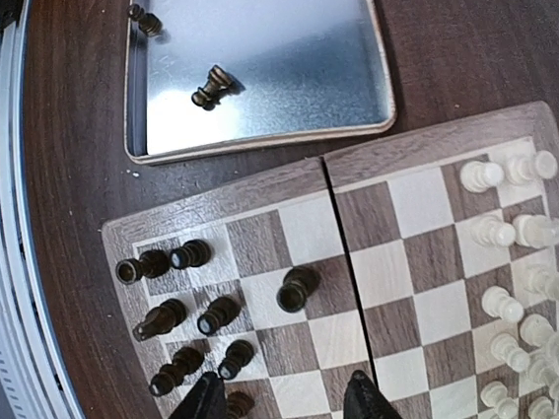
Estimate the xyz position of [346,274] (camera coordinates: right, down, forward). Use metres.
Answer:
(0.034, 0.033, 0.167)

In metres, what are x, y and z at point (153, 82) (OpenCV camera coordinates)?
(-0.087, -0.088, 0.210)

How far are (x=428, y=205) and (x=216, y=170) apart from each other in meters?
0.126

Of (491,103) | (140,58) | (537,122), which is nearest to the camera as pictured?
(537,122)

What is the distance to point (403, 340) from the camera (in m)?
0.162

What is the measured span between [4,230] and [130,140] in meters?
0.178

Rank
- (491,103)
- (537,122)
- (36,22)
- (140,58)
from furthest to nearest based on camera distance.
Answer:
(36,22), (140,58), (491,103), (537,122)

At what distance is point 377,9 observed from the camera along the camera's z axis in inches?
7.32

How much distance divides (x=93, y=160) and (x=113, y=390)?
7.30 inches

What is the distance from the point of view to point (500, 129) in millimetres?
152

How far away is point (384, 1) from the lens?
185mm

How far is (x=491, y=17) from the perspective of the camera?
0.565ft

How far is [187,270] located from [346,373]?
0.106 m

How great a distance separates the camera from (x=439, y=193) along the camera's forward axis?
0.159 metres

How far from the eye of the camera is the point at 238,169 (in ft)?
0.665

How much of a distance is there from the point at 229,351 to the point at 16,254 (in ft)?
0.746

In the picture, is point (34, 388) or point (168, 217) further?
point (34, 388)

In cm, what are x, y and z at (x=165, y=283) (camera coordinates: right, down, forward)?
(-6.7, 4.3, 18.5)

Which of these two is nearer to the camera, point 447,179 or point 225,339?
point 447,179

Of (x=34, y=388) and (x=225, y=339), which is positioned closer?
(x=225, y=339)

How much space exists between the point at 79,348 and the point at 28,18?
0.329 metres

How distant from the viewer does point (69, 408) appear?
23.7 centimetres

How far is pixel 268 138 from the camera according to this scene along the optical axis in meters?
0.195
